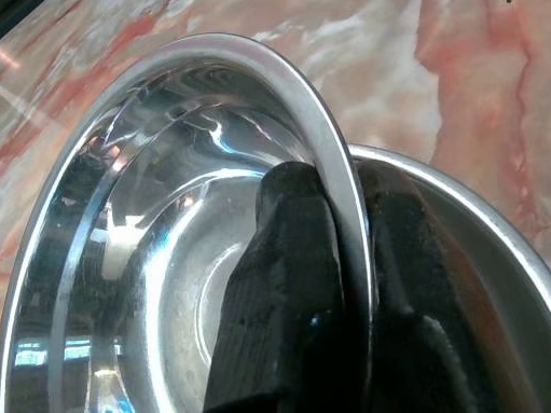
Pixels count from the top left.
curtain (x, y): No curtain visible
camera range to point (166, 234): 169 millimeters
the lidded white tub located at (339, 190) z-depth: Lidded white tub not found
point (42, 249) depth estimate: 166 millimeters
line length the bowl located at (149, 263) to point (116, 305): 20 millimeters
